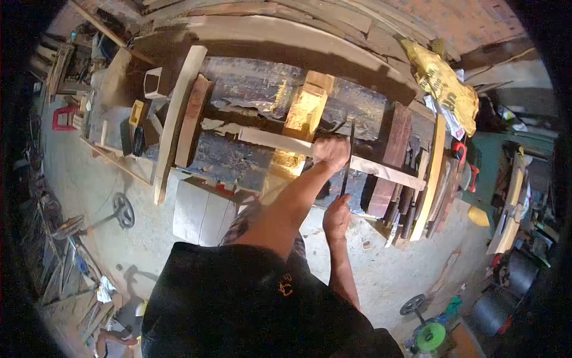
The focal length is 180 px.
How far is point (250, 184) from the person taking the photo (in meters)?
0.55

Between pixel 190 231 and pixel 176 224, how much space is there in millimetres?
85

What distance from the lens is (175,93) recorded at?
17.86 inches

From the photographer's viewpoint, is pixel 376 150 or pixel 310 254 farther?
pixel 310 254

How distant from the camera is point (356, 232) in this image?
1.30m

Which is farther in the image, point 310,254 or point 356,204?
point 310,254

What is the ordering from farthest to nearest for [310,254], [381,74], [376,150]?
[310,254]
[381,74]
[376,150]

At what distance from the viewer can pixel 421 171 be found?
506 millimetres

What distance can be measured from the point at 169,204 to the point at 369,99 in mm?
1549

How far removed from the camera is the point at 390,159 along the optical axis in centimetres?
48.0

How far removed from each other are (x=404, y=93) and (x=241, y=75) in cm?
82.7

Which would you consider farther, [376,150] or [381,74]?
[381,74]

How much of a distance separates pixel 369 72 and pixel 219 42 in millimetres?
776

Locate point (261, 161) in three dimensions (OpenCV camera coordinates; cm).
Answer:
(-7.3, -5.3, 53.5)

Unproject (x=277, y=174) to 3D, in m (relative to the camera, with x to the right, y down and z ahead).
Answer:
(-0.025, -0.015, 0.496)

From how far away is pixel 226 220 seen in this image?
0.72 meters

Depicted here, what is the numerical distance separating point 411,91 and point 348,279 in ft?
3.21

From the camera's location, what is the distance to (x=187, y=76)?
1.445 ft

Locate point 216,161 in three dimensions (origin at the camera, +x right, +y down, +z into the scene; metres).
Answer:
(-0.216, -0.057, 0.537)

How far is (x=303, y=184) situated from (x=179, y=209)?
652 millimetres

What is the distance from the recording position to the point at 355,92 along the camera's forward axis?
0.48m

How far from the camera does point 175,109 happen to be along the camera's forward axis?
0.47m

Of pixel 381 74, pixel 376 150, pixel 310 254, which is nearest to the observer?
pixel 376 150
